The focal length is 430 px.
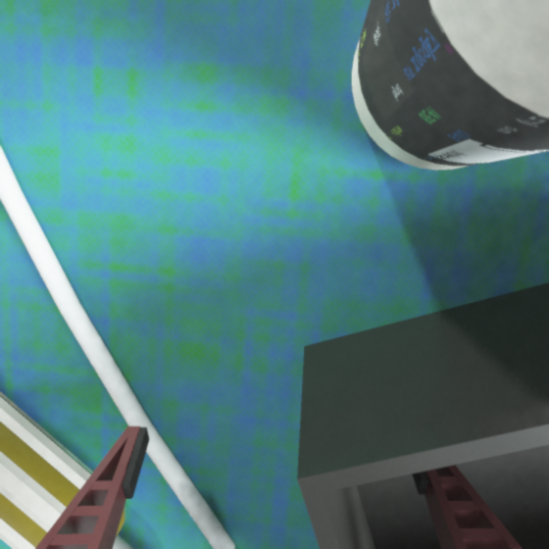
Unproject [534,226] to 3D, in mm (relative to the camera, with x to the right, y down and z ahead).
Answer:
(69, -13, 113)

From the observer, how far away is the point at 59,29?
0.115 meters

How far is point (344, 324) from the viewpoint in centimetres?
12.2

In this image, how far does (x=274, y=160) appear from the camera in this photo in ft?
0.380

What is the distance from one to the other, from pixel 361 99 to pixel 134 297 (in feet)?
0.269

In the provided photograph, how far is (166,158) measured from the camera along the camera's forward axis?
4.66 inches

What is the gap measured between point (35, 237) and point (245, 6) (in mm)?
84

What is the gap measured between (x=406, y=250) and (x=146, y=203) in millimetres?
73

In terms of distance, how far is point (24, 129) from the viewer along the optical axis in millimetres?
120

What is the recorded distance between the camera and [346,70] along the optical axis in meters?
0.110

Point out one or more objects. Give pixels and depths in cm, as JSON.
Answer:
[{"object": "screwdriver", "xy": [35, 479], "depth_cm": 11.7}]

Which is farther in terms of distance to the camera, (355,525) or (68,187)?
(68,187)

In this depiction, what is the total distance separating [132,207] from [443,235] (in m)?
0.086

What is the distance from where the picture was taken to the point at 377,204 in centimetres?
11.6

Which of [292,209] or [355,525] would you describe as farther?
[292,209]

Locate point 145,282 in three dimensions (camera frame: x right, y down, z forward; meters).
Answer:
(-0.038, 0.002, 0.125)

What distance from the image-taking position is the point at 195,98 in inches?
4.52
